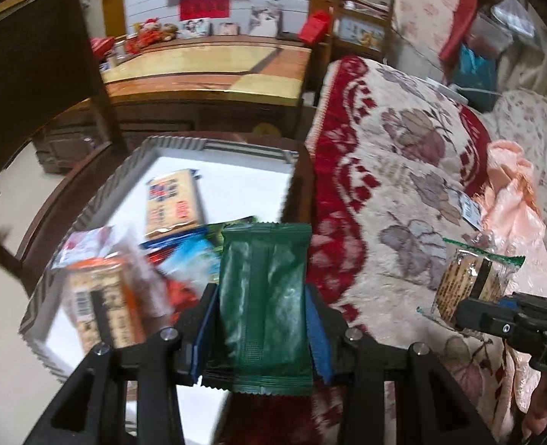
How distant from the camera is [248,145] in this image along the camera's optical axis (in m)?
0.287

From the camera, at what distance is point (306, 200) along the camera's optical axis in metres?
0.285

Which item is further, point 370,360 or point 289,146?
point 289,146

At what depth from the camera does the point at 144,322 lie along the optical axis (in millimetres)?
154

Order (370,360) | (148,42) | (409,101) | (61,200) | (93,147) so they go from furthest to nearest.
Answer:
1. (148,42)
2. (93,147)
3. (409,101)
4. (61,200)
5. (370,360)

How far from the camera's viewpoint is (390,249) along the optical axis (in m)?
0.253

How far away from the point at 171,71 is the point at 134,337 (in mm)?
796

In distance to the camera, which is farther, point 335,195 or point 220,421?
point 335,195

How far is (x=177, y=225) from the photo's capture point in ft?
0.673

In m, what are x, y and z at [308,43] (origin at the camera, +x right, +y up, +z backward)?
(0.244, 1.157, -1.173)

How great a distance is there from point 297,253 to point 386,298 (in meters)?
0.160

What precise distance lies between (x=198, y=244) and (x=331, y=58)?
1.457 meters

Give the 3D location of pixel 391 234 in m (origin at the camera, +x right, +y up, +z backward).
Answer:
(0.151, -0.015, -0.272)

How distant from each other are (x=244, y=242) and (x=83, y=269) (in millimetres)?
141

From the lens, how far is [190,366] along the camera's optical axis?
2.43 inches

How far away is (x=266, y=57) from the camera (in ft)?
2.416

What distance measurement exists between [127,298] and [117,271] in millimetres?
22

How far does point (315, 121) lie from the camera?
47.2 centimetres

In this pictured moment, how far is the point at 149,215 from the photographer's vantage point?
21.8 cm

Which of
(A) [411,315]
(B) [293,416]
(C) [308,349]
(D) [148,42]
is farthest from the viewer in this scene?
(D) [148,42]

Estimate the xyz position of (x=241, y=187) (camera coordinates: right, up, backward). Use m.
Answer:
(-0.040, 0.044, -0.289)

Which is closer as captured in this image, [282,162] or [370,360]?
[370,360]

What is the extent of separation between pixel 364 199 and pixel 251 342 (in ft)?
0.883
